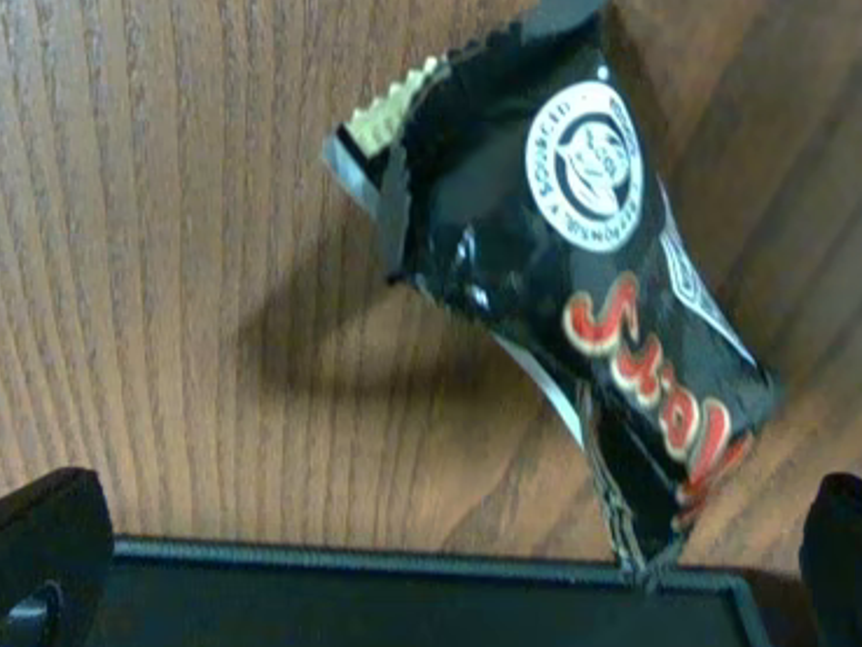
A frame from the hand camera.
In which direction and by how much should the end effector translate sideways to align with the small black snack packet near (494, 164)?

0.005 m to the right

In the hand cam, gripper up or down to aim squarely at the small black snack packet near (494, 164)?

up

